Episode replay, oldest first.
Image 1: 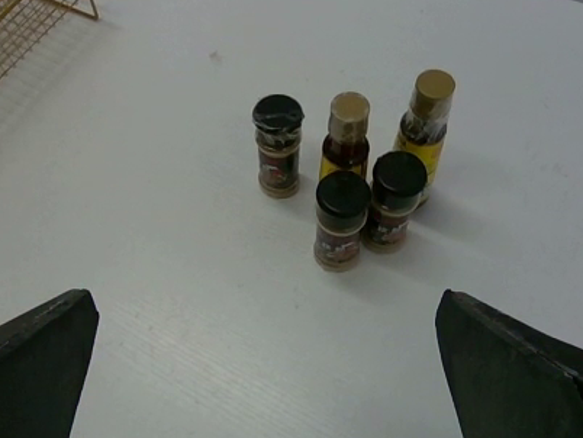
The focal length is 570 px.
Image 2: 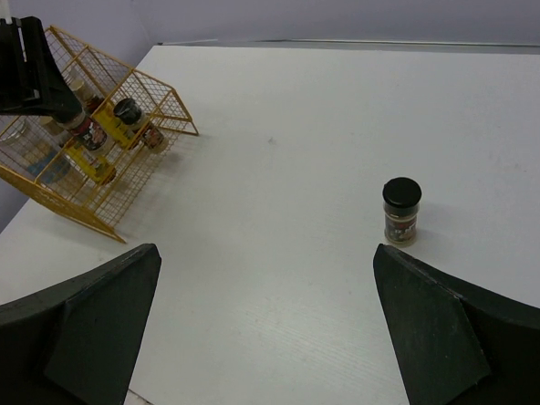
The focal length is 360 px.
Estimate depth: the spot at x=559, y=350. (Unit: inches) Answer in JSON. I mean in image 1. {"value_in": 3.9}
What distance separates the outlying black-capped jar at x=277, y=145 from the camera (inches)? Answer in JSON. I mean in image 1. {"value_in": 18.6}
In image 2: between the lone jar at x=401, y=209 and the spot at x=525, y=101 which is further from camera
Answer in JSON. {"value": "spot at x=525, y=101"}
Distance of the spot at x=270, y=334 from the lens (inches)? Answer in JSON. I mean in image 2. {"value_in": 17.9}
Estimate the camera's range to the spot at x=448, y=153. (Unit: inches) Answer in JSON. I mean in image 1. {"value_in": 22.3}
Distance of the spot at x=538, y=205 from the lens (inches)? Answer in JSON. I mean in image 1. {"value_in": 21.1}
